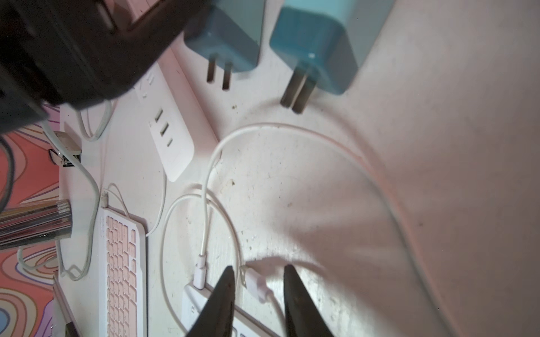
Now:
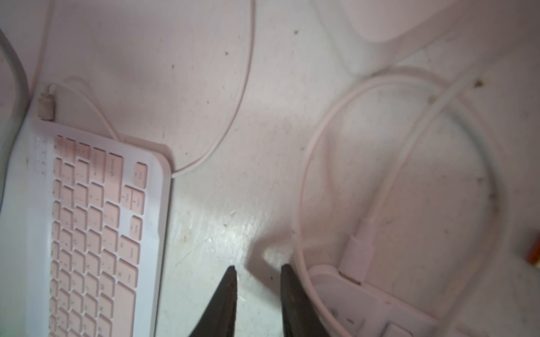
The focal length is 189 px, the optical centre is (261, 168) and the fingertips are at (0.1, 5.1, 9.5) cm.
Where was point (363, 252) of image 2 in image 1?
[199, 274]
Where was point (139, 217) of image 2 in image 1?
[134, 260]
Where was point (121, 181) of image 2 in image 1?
[127, 240]
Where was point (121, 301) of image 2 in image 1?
[131, 311]
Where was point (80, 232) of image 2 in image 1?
[116, 269]
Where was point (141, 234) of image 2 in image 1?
[136, 269]
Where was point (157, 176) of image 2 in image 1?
[137, 236]
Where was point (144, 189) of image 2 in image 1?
[135, 243]
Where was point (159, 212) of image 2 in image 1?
[140, 256]
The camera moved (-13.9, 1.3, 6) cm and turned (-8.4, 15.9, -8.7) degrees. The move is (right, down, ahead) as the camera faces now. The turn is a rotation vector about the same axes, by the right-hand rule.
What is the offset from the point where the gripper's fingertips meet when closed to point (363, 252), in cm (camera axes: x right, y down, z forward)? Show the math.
In image 1: (199, 274)
Lens distortion: small
Corrected for the turn = (199, 274) rotated by (8.4, -15.9, 8.7) degrees = (125, 238)
Shift in x = 125 - 363 = -238 px
Pixels from centre = 125 - 261 = -136 px
Depth = (focal length * move right - pixels from centre * move ahead) / shift = (189 * (-13.9) - (-136) * 6) / (-238) = (-2627.1 - (-816)) / (-238) = -1811.1 / (-238) = 7.6 cm
Right of the camera ≈ 4.2 cm
Down from the camera ≈ 3.2 cm
From the fingertips = (right, down, depth) - fingertips = (4.2, 3.2, 7.6) - (0.1, 5.1, 9.5) = (4.1, -1.9, -1.9) cm
Between the fingers? no
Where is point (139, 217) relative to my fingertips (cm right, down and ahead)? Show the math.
In image 1: (134, 260)
Lens distortion: small
Corrected for the turn = (134, 260) rotated by (8.4, -15.9, 8.7) degrees = (35, 220)
Shift in x = 35 - 139 = -104 px
Pixels from centre = 35 - 261 = -226 px
Depth = (focal length * move right - pixels from centre * move ahead) / shift = (189 * (-13.9) - (-226) * 6) / (-104) = (-2627.1 - (-1356)) / (-104) = -1271.1 / (-104) = 12.2 cm
Right of the camera ≈ -7.8 cm
Down from the camera ≈ 3.0 cm
From the fingertips = (right, down, depth) - fingertips = (-7.8, 3.0, 12.2) - (0.1, 5.1, 9.5) = (-7.9, -2.1, 2.7) cm
Between the fingers? no
